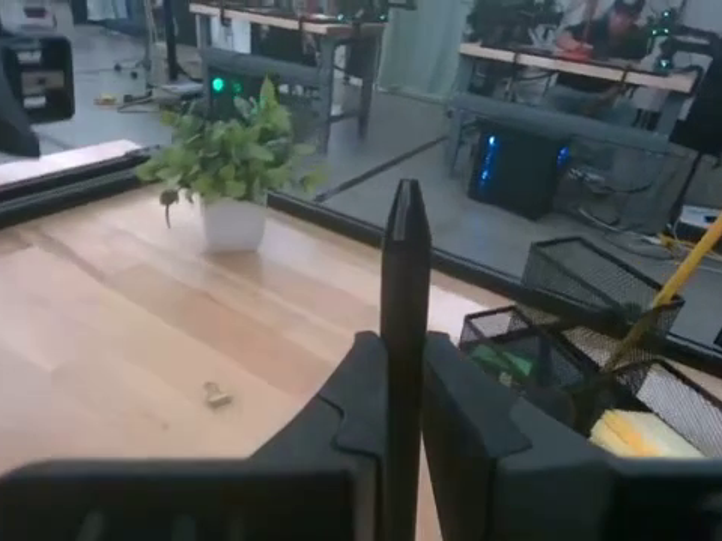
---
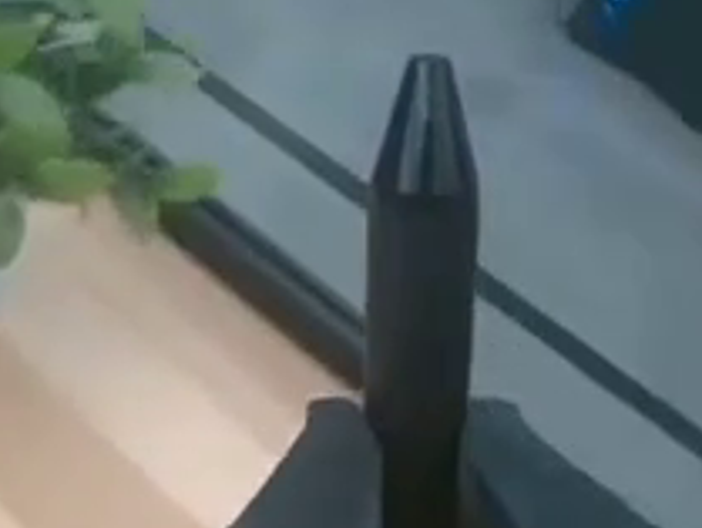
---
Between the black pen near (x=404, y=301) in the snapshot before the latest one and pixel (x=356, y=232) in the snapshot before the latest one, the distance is 491 mm.
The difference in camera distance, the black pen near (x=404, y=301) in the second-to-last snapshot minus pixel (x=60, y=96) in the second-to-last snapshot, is -229 mm.
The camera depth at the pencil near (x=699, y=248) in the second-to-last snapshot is 303 mm.
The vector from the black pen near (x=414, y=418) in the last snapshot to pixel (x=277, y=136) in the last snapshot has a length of 2039 mm.
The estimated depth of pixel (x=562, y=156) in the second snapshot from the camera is 2437 mm.
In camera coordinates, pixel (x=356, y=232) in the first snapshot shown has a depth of 583 mm.
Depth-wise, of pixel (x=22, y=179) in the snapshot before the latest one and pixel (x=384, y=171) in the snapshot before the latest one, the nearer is pixel (x=22, y=179) in the snapshot before the latest one.
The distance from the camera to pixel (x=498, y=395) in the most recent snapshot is 1792 mm.
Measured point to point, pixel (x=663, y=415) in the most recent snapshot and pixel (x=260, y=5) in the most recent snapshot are 1267 mm apart.
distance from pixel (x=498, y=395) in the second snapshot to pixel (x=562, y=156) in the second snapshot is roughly 819 mm
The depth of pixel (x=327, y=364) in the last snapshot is 452 mm.
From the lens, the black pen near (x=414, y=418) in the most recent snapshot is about 97 mm away.
